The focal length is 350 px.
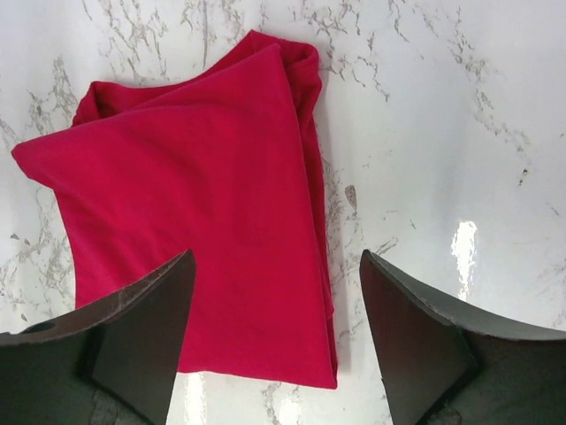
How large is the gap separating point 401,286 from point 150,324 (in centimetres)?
7.5

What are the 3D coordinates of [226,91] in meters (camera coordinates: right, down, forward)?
(-0.034, -0.076, 0.216)

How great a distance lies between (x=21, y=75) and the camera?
0.320m

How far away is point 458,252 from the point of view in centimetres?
20.1

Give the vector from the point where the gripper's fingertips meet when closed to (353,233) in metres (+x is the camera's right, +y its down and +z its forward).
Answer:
(0.048, -0.008, 0.074)

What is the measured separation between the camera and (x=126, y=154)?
9.00 inches

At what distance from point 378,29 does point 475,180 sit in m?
0.103

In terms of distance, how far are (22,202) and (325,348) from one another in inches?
13.09

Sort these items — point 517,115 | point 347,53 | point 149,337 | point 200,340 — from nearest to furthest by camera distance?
point 149,337, point 517,115, point 347,53, point 200,340

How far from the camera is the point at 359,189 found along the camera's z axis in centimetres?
21.7

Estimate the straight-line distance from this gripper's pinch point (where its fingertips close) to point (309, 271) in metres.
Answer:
0.076

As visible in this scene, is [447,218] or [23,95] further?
[23,95]

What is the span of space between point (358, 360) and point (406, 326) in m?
0.155

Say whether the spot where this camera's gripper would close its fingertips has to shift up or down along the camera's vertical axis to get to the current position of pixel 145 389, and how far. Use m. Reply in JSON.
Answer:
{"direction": "down", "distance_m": 0.028}

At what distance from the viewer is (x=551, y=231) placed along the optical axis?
0.182 m

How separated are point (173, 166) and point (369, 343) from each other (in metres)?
0.177

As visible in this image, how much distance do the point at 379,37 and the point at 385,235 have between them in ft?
0.384

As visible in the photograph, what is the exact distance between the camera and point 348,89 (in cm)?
21.1

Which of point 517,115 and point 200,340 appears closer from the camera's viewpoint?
point 517,115

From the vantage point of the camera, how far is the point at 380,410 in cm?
23.4

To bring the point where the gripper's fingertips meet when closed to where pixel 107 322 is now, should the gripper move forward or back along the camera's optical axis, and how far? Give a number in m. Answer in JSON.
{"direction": "back", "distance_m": 0.072}

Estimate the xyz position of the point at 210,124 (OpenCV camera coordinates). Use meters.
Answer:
(-0.046, -0.058, 0.225)

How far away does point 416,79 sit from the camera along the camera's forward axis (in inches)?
7.70

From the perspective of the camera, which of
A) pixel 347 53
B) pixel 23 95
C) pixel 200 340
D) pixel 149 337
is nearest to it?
pixel 149 337

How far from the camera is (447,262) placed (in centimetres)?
20.4

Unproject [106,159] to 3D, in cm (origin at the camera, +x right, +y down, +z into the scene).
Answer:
(-11.7, -3.6, 23.0)
